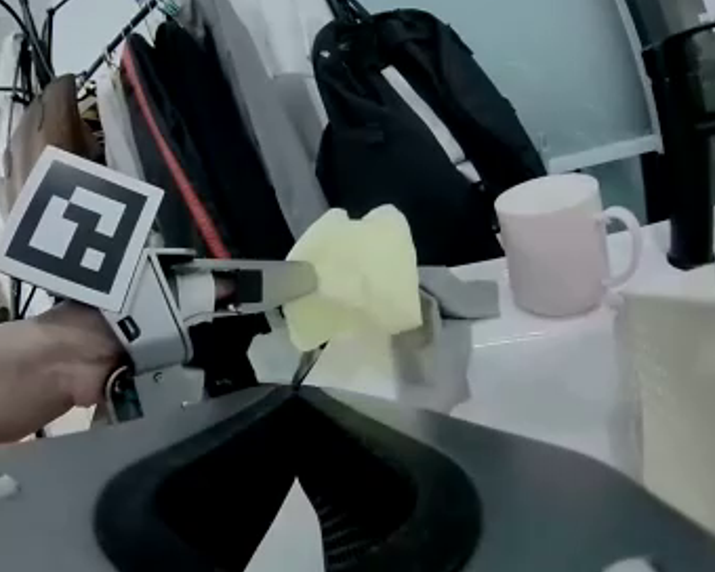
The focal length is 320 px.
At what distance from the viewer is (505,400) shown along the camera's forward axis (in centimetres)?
25.6

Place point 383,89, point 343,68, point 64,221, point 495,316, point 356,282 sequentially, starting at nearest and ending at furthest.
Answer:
point 64,221, point 356,282, point 495,316, point 343,68, point 383,89

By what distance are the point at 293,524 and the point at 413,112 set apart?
1.767ft

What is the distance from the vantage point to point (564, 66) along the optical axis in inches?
30.33

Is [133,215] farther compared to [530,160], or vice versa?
[530,160]

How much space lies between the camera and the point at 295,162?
1.683 ft

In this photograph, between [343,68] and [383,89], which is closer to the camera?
[343,68]

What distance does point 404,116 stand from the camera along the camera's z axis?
18.44 inches

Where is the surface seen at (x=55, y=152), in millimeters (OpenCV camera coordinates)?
(-137, -57, 97)

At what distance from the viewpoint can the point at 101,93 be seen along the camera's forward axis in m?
0.491

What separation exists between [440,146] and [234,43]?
0.405 m

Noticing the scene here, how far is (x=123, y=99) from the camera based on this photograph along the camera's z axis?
1.556ft

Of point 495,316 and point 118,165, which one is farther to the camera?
point 118,165

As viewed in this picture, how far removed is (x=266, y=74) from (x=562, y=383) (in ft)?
1.906

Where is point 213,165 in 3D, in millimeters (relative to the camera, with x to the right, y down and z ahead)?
(-275, -230, 541)

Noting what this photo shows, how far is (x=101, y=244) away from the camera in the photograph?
0.112 meters

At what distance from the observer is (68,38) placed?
79.0 centimetres

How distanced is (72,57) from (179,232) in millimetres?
1300

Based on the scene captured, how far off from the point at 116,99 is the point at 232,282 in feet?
2.152

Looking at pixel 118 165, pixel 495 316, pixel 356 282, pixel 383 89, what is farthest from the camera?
pixel 118 165

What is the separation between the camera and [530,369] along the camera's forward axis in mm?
257

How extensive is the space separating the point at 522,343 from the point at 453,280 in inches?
3.88

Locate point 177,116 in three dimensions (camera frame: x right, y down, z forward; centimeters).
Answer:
(-34.4, -32.4, 49.6)
